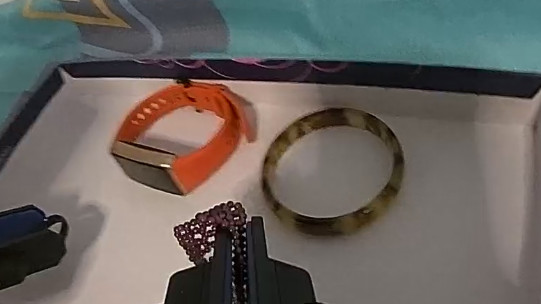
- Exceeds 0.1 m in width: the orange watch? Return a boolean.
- false
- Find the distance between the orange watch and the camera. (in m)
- 0.189 m
